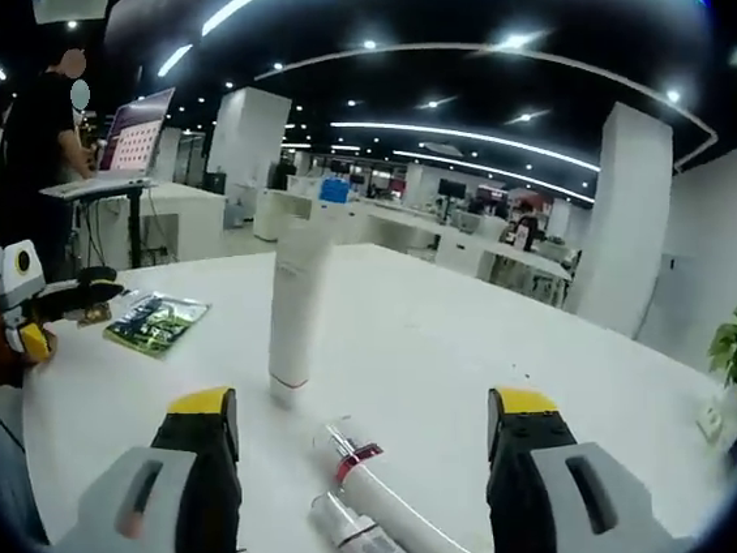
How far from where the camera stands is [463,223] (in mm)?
3415

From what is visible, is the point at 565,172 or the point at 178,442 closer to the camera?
the point at 178,442

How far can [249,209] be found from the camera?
14.045 ft

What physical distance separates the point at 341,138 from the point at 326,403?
18.000ft

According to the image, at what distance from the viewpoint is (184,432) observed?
0.07 metres

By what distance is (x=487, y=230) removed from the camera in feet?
11.15

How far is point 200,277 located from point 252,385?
33.2cm

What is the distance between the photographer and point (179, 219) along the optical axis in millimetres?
1626

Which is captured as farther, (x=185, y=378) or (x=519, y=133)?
(x=519, y=133)

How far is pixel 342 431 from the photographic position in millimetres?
203

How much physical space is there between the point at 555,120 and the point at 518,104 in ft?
1.99

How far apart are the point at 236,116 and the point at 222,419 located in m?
5.18

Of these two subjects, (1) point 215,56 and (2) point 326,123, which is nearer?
(1) point 215,56

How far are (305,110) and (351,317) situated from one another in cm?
574.2

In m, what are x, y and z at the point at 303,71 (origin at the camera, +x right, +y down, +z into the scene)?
(-1.002, -3.226, 3.362)

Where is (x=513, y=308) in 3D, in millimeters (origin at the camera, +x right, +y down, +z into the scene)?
(426, 95, 730)

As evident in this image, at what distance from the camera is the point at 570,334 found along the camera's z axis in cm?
60.7

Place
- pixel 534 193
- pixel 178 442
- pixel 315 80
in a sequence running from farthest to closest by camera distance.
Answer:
pixel 534 193 > pixel 315 80 > pixel 178 442

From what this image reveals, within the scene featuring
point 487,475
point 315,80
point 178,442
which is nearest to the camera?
point 178,442

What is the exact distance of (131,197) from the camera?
58.2 centimetres

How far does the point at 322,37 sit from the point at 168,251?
2956mm

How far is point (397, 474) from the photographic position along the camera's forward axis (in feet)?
0.67

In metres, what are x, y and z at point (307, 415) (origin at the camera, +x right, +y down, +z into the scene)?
(-0.062, 0.143, 0.254)
